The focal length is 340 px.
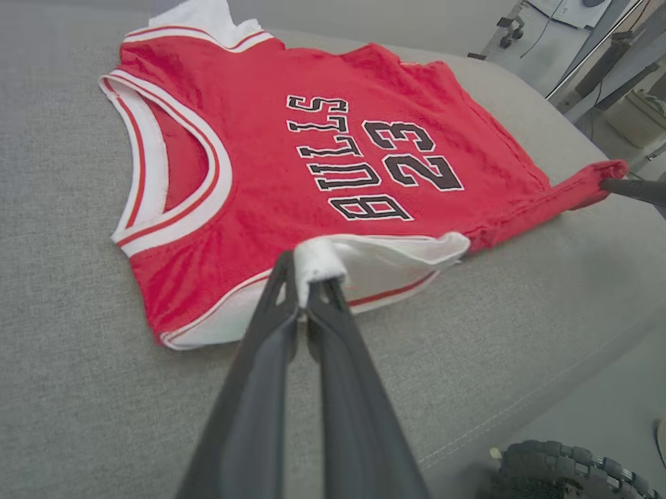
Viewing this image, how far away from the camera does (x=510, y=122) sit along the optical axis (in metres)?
0.490

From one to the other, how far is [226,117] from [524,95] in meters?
0.544

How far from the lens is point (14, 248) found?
16.2 cm

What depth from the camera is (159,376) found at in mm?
168

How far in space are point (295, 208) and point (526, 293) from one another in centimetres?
21.9

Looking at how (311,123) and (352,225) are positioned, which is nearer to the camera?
(352,225)

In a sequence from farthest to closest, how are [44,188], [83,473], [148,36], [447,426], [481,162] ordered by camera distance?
[481,162] > [148,36] > [447,426] > [44,188] > [83,473]

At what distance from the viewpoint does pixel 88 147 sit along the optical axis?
0.208m

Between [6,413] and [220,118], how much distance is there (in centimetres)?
23.4

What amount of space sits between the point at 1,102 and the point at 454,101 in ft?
1.502

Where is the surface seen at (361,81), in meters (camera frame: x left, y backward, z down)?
(-0.032, -0.379, -0.190)

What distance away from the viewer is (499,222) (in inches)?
12.21

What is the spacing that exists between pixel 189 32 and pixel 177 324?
0.270 metres

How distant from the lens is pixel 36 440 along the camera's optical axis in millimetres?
135

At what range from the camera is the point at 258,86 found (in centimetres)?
30.6

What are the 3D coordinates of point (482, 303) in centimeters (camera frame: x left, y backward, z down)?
(-11.9, -28.9, 4.3)

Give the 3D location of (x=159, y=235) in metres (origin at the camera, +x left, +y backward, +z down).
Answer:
(0.105, -0.193, -0.008)

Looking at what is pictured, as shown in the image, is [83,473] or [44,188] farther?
[44,188]

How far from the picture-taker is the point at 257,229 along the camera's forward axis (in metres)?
0.224

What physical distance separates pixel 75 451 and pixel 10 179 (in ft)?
0.530

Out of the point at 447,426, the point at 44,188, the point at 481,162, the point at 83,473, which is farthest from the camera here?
the point at 481,162

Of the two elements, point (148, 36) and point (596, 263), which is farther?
point (596, 263)

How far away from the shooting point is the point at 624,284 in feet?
1.314
